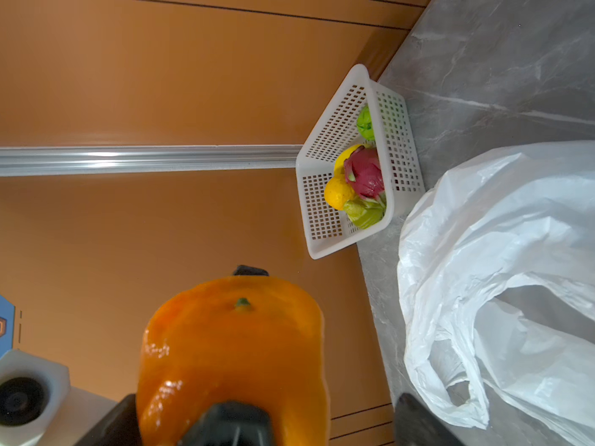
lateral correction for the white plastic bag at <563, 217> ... 20.4 cm right
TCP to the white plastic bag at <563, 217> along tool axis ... 11.8 cm
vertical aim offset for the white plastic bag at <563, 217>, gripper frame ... 1.6 cm up
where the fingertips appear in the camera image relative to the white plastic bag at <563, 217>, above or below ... below
